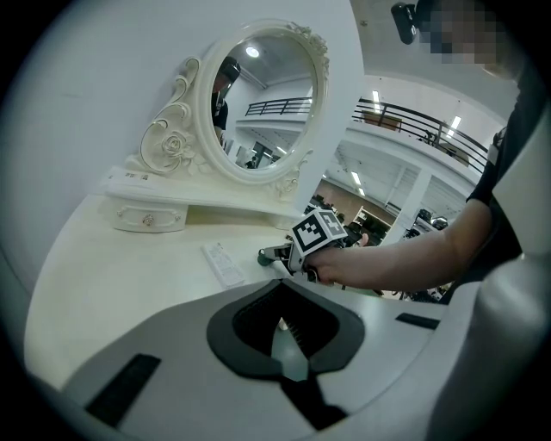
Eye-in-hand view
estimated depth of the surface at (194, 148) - 30.9 centimeters
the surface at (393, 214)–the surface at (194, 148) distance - 584.8 centimeters
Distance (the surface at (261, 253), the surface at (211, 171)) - 30.1 centimeters
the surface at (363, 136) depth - 216.5 centimeters
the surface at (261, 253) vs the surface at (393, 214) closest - The surface at (261, 253)
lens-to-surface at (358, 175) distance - 400.6 centimeters
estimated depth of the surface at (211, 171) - 38.2 centimeters
